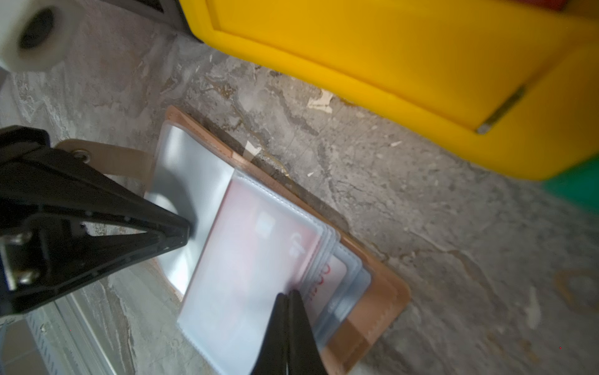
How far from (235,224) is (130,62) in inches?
6.12

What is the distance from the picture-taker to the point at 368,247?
0.091 meters

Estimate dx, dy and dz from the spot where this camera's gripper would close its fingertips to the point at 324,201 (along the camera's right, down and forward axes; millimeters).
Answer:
(17, -43, 4)

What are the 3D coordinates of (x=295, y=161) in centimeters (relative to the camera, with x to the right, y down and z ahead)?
(0.4, -1.1, 10.5)

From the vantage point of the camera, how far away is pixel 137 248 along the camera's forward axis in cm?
11.5

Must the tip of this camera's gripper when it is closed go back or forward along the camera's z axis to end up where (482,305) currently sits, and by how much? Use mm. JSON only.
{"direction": "back", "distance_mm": 20}

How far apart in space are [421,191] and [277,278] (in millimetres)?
71

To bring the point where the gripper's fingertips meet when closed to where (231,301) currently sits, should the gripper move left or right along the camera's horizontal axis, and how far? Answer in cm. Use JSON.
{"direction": "left", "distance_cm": 3.0}

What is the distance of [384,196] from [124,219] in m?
0.127

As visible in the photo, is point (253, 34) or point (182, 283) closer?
point (253, 34)

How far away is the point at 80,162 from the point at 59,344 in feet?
0.985

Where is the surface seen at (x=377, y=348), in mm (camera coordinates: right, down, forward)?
(40, 67, 92)

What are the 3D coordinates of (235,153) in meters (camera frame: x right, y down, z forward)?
(-0.030, -0.017, 0.121)

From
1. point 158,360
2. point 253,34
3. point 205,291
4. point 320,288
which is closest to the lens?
point 253,34

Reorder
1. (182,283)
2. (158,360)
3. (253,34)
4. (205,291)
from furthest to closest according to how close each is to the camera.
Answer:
(158,360)
(182,283)
(205,291)
(253,34)

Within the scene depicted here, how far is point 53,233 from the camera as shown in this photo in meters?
0.097

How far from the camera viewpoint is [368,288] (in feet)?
0.293

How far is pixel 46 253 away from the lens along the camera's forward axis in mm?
96

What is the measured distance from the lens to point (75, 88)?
0.208 meters

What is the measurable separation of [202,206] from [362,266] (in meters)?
0.094

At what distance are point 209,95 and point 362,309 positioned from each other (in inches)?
5.32

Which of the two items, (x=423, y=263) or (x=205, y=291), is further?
(x=205, y=291)

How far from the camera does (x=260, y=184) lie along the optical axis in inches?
4.17

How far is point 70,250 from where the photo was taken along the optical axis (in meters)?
0.105

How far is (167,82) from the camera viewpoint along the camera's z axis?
14.6 centimetres

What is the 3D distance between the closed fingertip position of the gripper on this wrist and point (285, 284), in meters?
0.008
